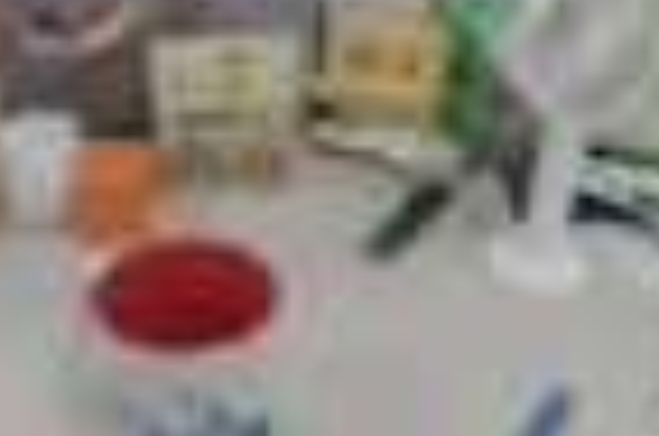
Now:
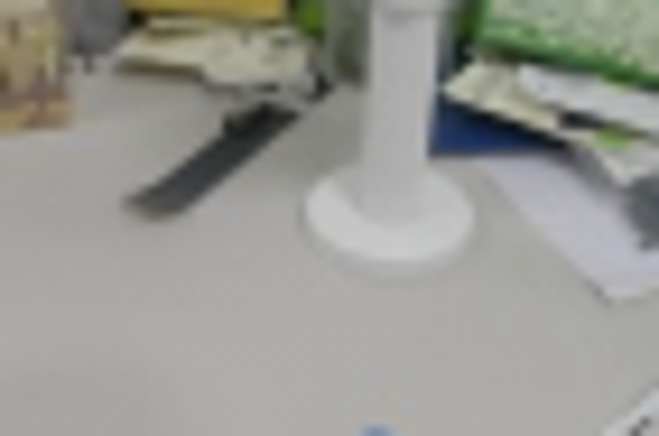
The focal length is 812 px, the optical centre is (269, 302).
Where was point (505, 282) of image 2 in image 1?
[614, 305]
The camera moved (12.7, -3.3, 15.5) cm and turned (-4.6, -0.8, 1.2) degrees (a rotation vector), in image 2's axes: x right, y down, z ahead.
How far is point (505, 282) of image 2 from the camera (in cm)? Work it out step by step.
In image 1: (614, 305)
Lens distortion: too large to triangulate
Estimated depth ≈ 31.9 cm
